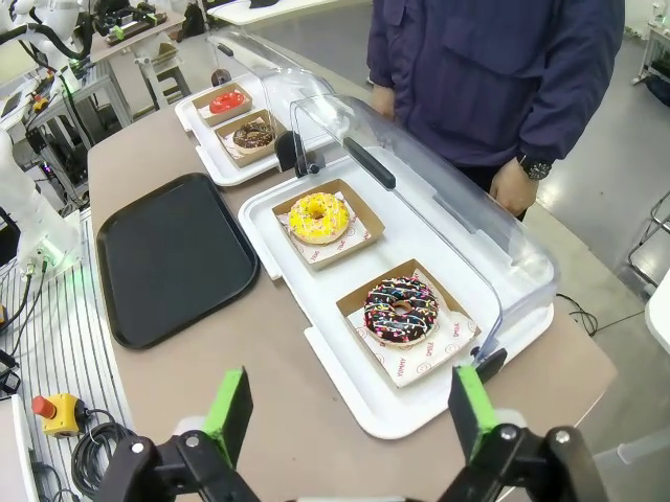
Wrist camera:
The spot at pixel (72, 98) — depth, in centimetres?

174

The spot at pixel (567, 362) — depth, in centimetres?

42

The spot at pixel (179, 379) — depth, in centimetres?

47

